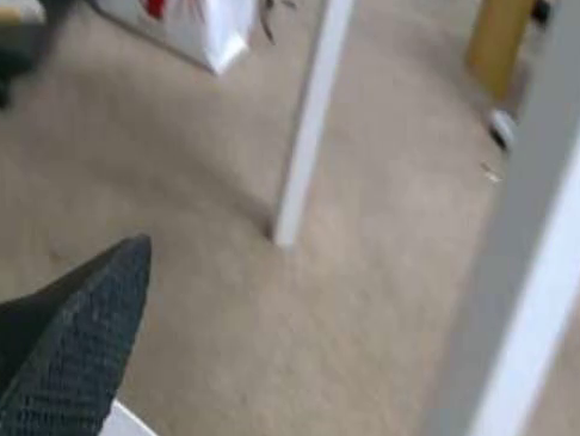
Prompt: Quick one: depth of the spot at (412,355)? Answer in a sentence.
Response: It's roughly 77.2 cm from the lens.

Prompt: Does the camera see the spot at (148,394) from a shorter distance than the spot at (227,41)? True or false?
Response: True

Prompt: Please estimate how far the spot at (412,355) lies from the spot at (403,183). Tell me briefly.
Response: Straight line: 42.4 cm.

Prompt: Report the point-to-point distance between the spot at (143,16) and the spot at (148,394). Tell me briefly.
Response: Roughly 79.3 cm.

